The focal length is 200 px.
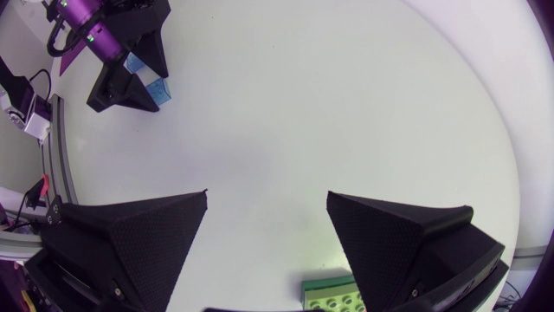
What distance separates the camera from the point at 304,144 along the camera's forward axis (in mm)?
225

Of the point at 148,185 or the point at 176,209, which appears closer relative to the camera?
the point at 176,209

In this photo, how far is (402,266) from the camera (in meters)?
0.044

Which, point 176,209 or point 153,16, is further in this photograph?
point 153,16

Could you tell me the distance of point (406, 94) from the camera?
0.806ft

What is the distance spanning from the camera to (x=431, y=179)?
0.207m

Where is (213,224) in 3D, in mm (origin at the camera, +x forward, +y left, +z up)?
(200, 62, -87)

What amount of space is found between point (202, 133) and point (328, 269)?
21.9 cm

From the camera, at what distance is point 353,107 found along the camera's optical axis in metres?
0.238

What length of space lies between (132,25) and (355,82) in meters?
0.280

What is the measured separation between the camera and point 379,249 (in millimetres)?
59

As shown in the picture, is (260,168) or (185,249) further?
(260,168)

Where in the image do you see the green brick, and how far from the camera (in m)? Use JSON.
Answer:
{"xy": [331, 294], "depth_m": 0.143}

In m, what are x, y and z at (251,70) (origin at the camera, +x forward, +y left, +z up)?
(0.257, 0.025, 0.103)

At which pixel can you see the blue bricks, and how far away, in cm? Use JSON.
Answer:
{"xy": [156, 89], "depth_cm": 23.3}

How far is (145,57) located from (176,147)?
0.455ft

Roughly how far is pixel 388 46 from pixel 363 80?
0.386ft

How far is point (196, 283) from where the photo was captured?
17.8cm

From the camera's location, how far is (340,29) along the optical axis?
11.21 inches
